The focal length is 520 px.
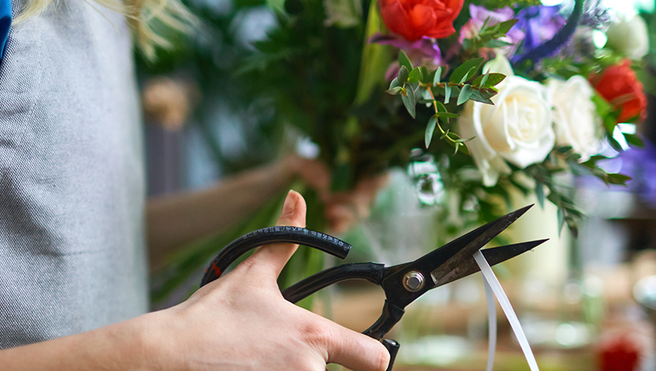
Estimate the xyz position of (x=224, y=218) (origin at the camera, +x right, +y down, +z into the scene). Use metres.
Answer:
(-0.15, 0.05, 0.73)

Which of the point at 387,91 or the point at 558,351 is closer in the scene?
the point at 387,91

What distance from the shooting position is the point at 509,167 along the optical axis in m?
0.46

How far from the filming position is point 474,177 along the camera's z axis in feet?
1.80

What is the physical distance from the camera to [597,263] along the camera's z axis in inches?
41.7

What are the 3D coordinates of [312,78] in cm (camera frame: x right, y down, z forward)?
(-2, -12, 60)

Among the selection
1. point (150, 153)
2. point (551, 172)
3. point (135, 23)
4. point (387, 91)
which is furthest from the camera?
point (150, 153)

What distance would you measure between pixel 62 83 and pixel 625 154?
1.81 feet

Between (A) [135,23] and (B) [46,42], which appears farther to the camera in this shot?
(A) [135,23]

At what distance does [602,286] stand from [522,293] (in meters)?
0.32

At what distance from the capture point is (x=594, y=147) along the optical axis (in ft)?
1.45

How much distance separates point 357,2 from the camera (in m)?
0.50

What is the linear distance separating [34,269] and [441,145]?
346mm

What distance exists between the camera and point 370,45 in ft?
1.67

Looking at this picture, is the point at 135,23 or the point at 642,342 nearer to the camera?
the point at 135,23

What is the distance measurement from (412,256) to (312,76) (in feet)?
1.31

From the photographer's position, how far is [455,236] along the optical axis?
1.99 ft

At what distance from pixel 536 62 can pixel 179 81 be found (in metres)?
1.23

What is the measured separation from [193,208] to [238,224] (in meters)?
0.07

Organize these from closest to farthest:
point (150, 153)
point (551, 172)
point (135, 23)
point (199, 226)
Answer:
point (551, 172) < point (135, 23) < point (199, 226) < point (150, 153)

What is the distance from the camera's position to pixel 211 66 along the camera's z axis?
4.97 feet

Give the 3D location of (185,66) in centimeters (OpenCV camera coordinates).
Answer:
(-41, -34, 151)

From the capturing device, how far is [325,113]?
0.61 m
